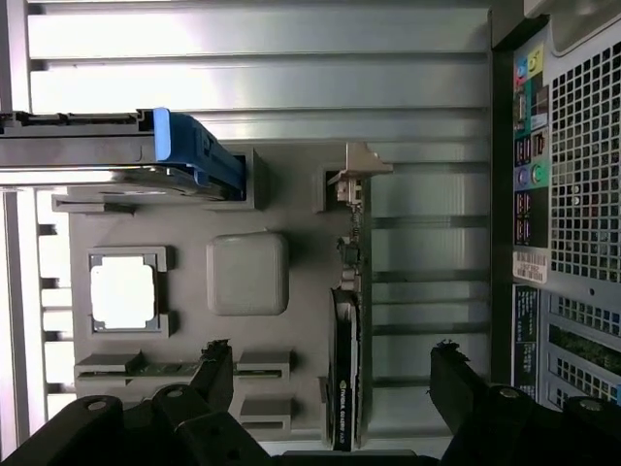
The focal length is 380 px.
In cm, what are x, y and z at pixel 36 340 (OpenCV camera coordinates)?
(-20.4, 7.7, 28.3)

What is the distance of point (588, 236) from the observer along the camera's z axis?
0.635ft

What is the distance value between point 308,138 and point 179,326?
16.4cm

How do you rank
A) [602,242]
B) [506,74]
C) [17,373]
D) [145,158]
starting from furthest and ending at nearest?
[17,373] > [506,74] > [602,242] > [145,158]

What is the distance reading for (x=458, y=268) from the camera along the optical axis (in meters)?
0.28

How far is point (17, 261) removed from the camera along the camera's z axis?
28.0 cm

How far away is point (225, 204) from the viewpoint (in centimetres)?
23.2

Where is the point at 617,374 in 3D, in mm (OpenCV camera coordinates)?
(159, 70, 195)

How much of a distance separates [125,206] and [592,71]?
0.932 feet

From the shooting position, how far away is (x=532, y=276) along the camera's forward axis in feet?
0.80

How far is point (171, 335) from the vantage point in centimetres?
27.3

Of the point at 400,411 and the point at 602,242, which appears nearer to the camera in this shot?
the point at 602,242

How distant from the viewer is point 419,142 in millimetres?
275

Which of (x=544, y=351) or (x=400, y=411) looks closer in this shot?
(x=544, y=351)

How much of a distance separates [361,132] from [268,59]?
0.280 feet

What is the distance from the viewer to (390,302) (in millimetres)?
281

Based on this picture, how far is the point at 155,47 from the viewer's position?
0.28m

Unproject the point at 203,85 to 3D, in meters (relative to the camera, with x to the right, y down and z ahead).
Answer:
(-0.077, -0.110, 0.276)

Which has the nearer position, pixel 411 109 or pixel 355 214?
pixel 355 214

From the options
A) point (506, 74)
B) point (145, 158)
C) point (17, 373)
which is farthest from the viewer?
point (17, 373)

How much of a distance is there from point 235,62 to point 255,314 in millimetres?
210

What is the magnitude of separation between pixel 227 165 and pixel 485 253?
0.20m

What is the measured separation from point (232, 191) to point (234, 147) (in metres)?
0.05
